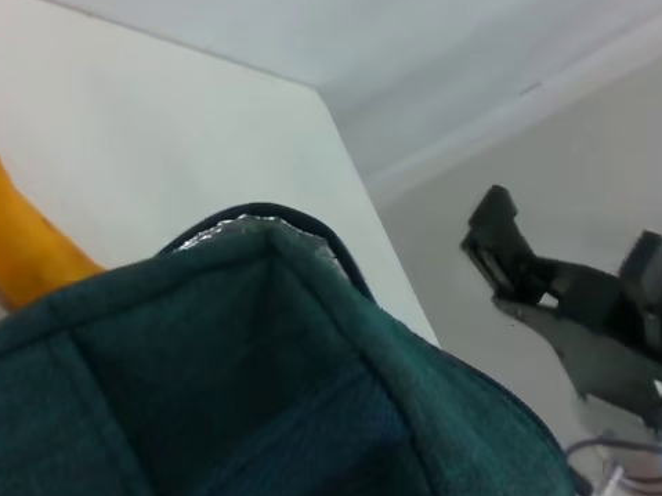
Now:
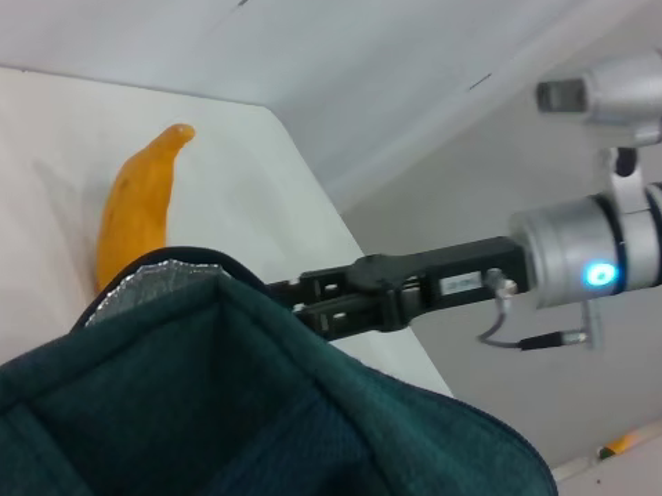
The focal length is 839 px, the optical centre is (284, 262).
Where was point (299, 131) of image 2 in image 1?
[344, 118]
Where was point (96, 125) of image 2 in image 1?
[150, 81]
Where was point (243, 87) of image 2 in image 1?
[297, 65]
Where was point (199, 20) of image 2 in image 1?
out of view
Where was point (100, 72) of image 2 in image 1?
[159, 30]
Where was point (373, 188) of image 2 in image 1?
[408, 187]
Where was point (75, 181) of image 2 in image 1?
[125, 134]
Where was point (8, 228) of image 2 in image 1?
[57, 170]
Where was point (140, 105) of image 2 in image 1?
[194, 69]
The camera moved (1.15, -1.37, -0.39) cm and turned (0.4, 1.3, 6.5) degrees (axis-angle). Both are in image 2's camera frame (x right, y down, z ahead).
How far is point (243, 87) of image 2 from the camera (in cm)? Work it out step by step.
Match in image 1: (297, 65)
Lens distortion: small
With the camera's turn undone = (297, 65) rotated by (-0.4, -1.3, -6.5) degrees = (256, 72)
Shift in y = 72 - 87 = -15 px
Pixels from centre = 72 - 262 = -190 px
Depth = (focal length × move down - pixels from centre × move ahead) / shift = (839 × (-1.37) - (-190) × (-0.39)) / (-15) = (-1149.43 - 74.1) / (-15) = -1223.53 / (-15) = 81.6 cm
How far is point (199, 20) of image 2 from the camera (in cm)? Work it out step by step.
Match in image 1: out of view, so can't triangulate
Depth ≈ 62.3 cm
